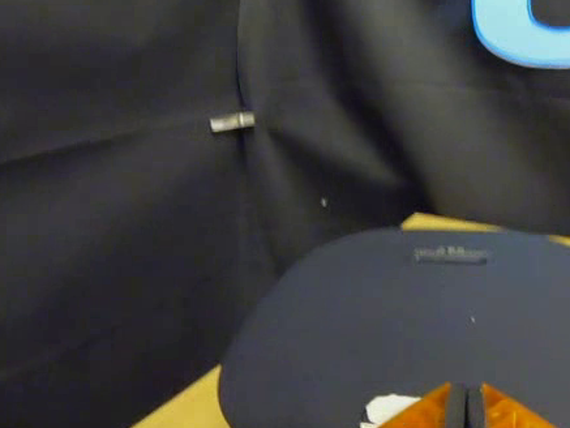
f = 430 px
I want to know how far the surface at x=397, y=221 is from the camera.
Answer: Around 90 centimeters.
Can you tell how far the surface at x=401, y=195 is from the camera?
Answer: Somewhere near 86 centimeters.
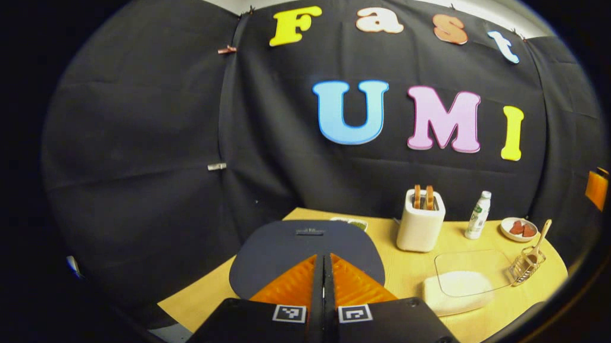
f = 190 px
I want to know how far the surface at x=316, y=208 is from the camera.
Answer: Around 90 centimeters.
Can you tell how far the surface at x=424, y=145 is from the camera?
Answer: Somewhere near 70 centimeters.
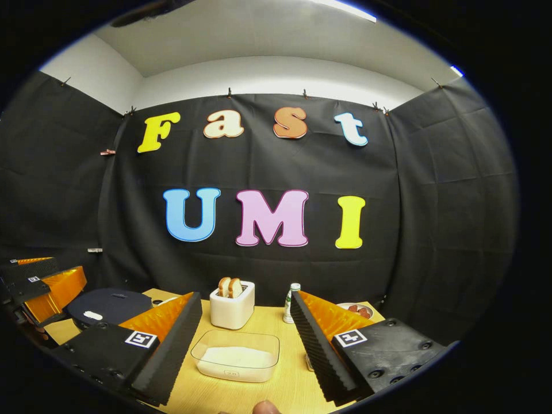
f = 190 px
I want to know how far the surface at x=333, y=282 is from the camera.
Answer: Around 88 centimeters.
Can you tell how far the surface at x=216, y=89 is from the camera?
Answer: Somewhere near 102 centimeters.
